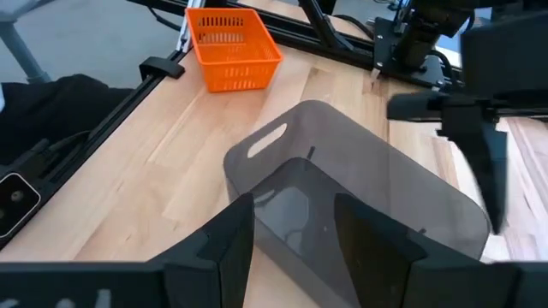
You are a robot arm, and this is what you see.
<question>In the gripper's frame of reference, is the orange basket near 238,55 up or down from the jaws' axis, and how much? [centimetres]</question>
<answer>up: 5.1 centimetres</answer>
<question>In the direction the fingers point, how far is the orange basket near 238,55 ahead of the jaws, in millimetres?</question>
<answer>397 millimetres</answer>
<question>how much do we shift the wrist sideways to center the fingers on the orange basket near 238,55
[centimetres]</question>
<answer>left: 6.8 centimetres</answer>
